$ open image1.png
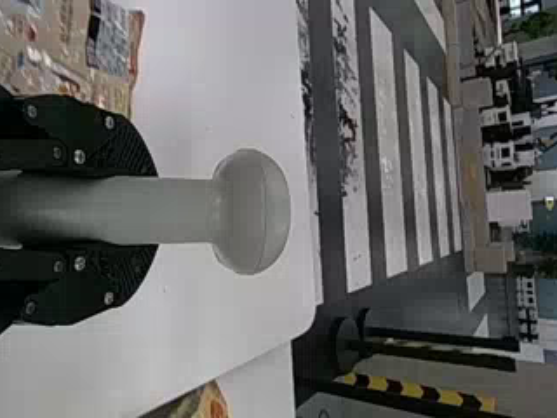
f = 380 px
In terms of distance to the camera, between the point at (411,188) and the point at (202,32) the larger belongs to the point at (411,188).
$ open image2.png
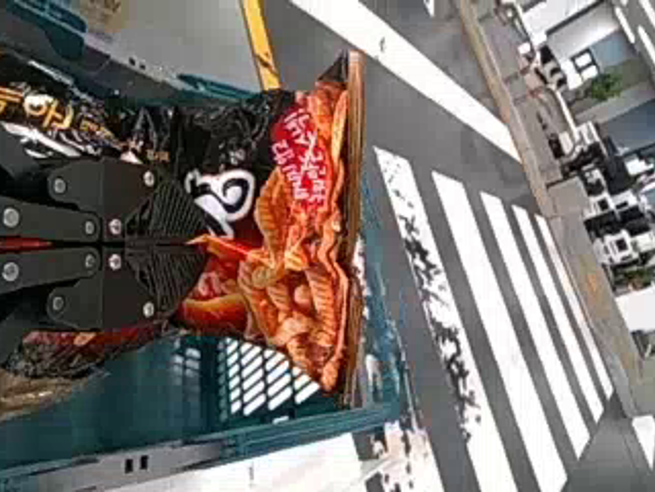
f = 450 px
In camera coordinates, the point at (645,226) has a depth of 8.04 meters.
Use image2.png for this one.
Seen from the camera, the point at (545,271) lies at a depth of 4.62 meters.
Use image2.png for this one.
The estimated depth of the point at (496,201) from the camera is 4.19 meters.
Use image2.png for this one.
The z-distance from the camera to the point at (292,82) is 2.12 meters.
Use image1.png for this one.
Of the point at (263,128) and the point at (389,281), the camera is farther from the point at (389,281).
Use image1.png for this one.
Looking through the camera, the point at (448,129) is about 5.63 meters away.
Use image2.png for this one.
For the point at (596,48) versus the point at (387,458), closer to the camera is the point at (387,458).
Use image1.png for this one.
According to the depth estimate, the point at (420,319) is 3.71 meters from the camera.
